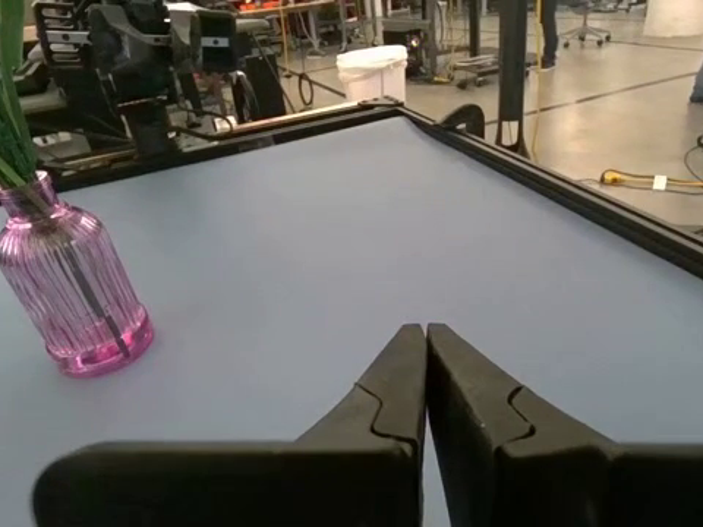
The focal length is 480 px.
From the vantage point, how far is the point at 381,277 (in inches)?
14.16

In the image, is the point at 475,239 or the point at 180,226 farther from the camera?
the point at 180,226

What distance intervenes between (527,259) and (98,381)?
0.306 metres

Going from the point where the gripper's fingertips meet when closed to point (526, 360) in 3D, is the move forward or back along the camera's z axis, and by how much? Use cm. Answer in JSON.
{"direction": "forward", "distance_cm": 16.1}

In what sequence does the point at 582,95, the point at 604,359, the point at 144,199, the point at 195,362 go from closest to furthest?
1. the point at 604,359
2. the point at 195,362
3. the point at 144,199
4. the point at 582,95

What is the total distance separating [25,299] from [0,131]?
9.8 cm

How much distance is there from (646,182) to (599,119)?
0.863 metres

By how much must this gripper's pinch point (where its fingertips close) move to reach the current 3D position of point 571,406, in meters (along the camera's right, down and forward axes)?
(0.097, 0.055, 0.130)

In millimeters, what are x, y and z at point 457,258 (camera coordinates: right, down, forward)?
(84, -4, 367)

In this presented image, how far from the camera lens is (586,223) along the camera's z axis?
0.387 metres

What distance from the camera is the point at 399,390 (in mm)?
72

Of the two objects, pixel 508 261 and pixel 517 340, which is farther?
pixel 508 261

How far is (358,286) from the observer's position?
1.157 ft

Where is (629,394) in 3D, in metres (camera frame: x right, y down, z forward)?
(0.147, 0.069, 0.239)

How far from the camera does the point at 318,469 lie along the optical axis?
34 millimetres

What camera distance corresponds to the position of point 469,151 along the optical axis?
549 mm

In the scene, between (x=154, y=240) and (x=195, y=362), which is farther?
(x=154, y=240)

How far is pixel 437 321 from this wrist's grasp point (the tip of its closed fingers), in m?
0.205

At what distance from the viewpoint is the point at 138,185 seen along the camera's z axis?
0.586 metres

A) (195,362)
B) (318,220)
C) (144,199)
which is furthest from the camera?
(144,199)

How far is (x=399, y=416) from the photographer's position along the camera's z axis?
0.064 m

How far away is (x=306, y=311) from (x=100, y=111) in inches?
32.86

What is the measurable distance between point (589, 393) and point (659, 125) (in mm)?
2848

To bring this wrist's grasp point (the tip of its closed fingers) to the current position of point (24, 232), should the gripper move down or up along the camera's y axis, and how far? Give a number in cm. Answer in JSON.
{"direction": "up", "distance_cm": 3.7}

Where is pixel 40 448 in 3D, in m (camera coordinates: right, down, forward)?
(-0.169, 0.101, 0.265)

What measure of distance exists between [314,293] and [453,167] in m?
0.252

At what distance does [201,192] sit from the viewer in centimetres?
54.4
